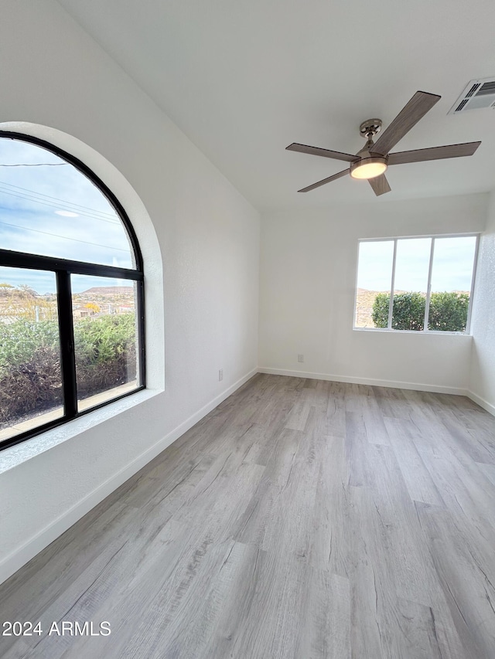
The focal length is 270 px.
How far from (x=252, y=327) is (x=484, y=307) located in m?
3.18

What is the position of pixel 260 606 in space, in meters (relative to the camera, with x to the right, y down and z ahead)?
(0.06, 1.20, 1.17)

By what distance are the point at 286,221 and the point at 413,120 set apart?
2935 mm

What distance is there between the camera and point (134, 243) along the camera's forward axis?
86.0 inches

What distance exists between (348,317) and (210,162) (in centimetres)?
291

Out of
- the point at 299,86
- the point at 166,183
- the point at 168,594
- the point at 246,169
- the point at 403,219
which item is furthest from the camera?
the point at 403,219

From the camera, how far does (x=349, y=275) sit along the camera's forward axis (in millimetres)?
4227

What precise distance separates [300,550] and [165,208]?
2.50m

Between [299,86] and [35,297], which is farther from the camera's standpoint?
[299,86]

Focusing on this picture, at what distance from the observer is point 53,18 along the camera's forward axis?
1.36m

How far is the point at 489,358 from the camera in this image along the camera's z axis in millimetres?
3395

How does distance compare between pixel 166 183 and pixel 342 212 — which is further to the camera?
pixel 342 212

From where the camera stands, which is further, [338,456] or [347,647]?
[338,456]

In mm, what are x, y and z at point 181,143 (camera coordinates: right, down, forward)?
(-580, -1634, 2373)

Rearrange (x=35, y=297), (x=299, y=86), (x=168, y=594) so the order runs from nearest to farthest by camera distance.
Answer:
(x=168, y=594)
(x=35, y=297)
(x=299, y=86)

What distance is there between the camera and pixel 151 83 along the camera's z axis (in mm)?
1851

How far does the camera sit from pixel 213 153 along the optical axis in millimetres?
2703

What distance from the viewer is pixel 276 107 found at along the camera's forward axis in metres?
2.03

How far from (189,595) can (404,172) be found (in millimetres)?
4013

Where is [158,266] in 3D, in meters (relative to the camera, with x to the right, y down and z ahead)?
(-0.72, -0.52, 2.21)

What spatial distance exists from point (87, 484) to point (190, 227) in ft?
7.18

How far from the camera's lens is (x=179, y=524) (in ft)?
5.23

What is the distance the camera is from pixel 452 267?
3.84 metres
